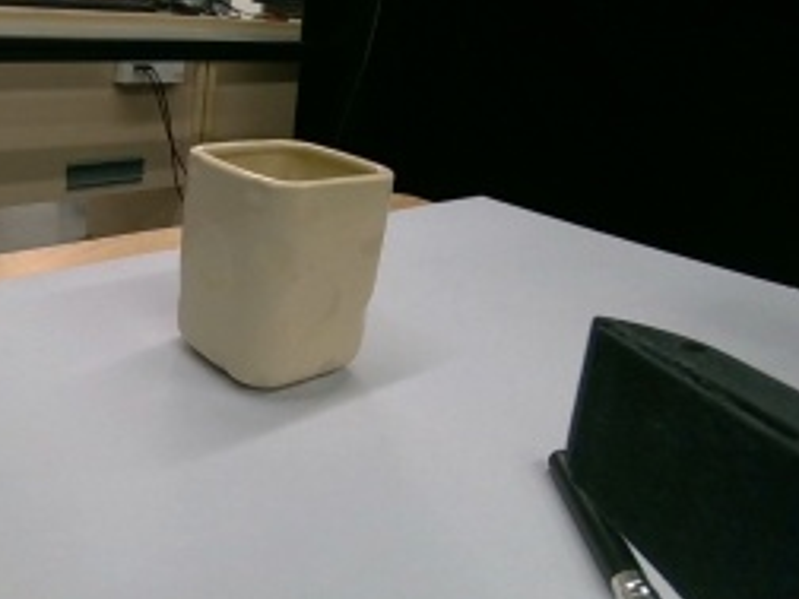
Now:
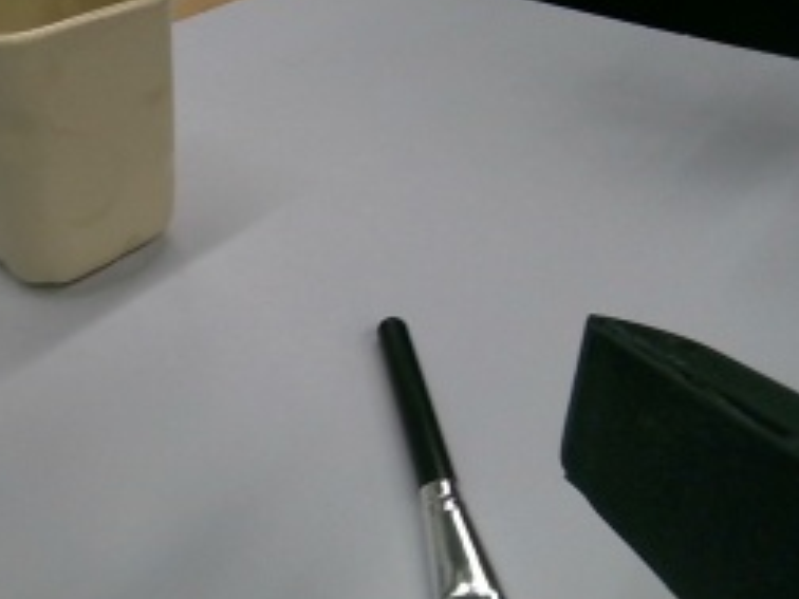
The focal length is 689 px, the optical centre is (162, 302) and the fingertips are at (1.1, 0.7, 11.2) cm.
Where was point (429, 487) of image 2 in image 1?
[620, 576]
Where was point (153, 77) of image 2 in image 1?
[373, 234]
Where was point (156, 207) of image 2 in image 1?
[350, 342]
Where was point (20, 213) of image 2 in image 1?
[256, 320]
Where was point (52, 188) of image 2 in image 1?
[287, 303]
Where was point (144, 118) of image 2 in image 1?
[359, 267]
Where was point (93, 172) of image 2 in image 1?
[317, 298]
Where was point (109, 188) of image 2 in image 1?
[324, 314]
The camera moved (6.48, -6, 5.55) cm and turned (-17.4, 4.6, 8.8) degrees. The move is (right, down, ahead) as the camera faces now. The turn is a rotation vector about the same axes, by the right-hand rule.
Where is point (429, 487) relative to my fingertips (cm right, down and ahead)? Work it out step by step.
In image 1: (620, 576)
Lens distortion: small
Corrected for the turn = (620, 576) rotated by (17.4, -4.6, -8.8) degrees = (540, 287)
Shift in y = 287 - 487 = -200 px
Pixels from centre = 287 - 302 = -15 px
Depth = (focal length · move down - pixels from centre · move ahead) / shift = (689 · (-6) - (-15) · 5.55) / (-200) = (-4134 - (-83.25)) / (-200) = -4050.75 / (-200) = 20.3 cm
Right of the camera = (x - centre x) · depth / focal length = (429 - 162) · 20.3 / 689 = 7.9 cm
Down from the camera = (y - centre y) · depth / focal length = (487 - 302) · 20.3 / 689 = 5.5 cm
From the fingertips = (right, down, depth) - fingertips = (7.9, 5.5, 20.3) - (1.1, 0.7, 11.2) = (6.8, 4.8, 9.1) cm
Between the fingers? no
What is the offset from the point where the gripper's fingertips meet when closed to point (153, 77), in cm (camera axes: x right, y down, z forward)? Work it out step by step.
In image 1: (373, 234)
Lens distortion: small
Corrected for the turn = (373, 234) rotated by (17.4, -4.6, -8.8) degrees = (299, -17)
Shift in x = 299 - 153 = 146 px
Pixels from centre = 299 - 162 = 137 px
Depth = (focal length · move right - pixels from centre · move ahead) / shift = (689 · 6.48 - 137 · 5.55) / 146 = (4464.72 - 760.35) / 146 = 3704.37 / 146 = 25.4 cm
Right of the camera = (x - centre x) · depth / focal length = (153 - 162) · 25.4 / 689 = -0.3 cm
Down from the camera = (y - centre y) · depth / focal length = (77 - 302) · 25.4 / 689 = -8.3 cm
From the fingertips = (right, down, depth) - fingertips = (-0.3, -8.3, 25.4) - (1.1, 0.7, 11.2) = (-1.4, -9.0, 14.2) cm
Between the fingers? no
